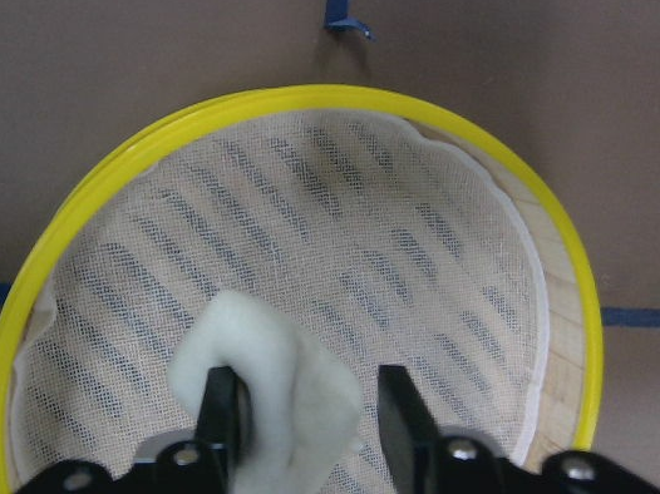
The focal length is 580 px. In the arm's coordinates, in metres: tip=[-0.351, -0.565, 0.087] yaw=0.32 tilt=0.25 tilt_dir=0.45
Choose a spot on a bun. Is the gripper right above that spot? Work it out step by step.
Bun: at (290, 374)
Spot straight below the gripper: (299, 394)
Error right in the image ≈ -0.004 m
Error up in the image ≈ 0.008 m
Image right, in the arm's axes = (cos(yaw), sin(yaw)) = (cos(0.32), sin(0.32)) = (0.949, 0.315)
Image up, in the arm's axes = (-sin(yaw), cos(yaw)) = (-0.315, 0.949)
Move = error right · image right + error up · image up = -0.004 · (0.949, 0.315) + 0.008 · (-0.315, 0.949) = (-0.006, 0.006) m
Goal = tip + move = (-0.351, -0.565) + (-0.006, 0.006) = (-0.357, -0.559) m
Length of the move = √((-0.006)² + 0.006²) = 0.008 m
Lined up (within 0.02 m)? 0.008 < 0.02, so yes
